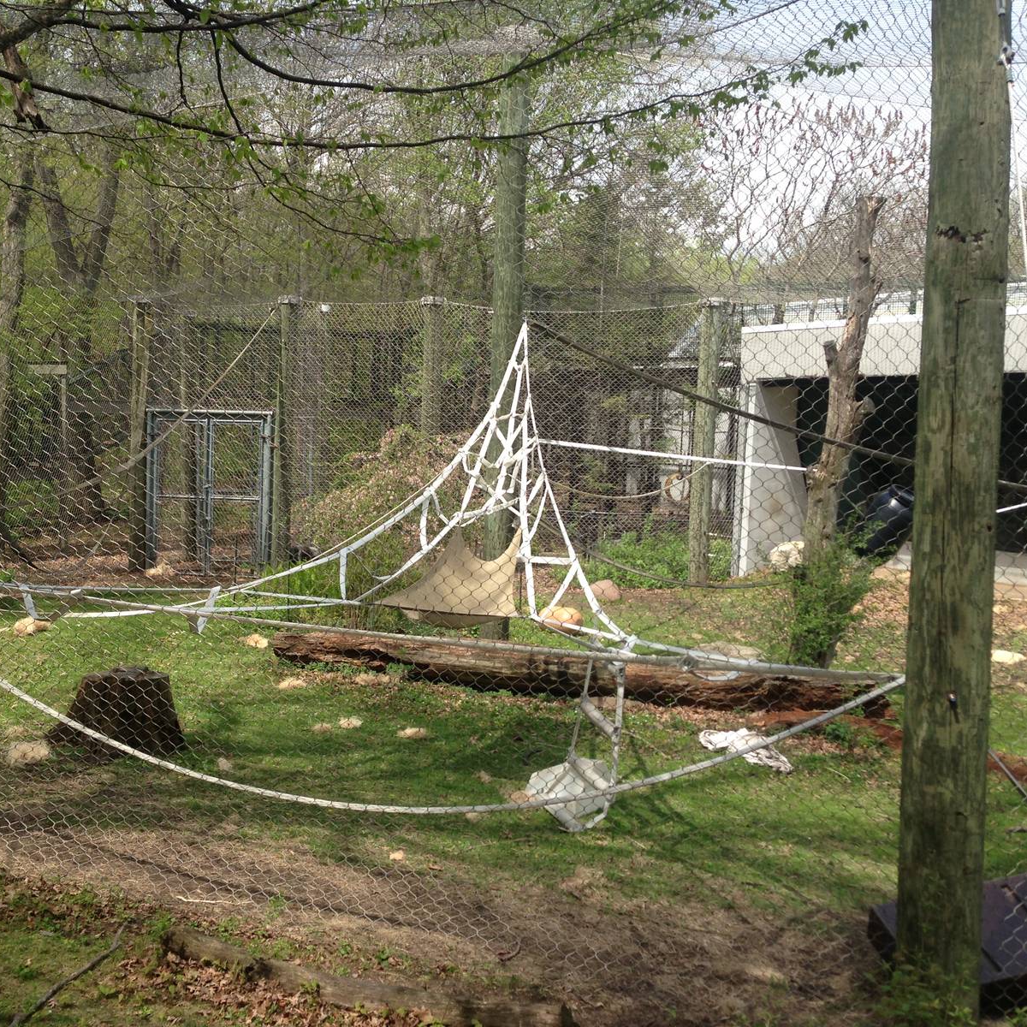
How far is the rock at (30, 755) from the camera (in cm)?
766.6
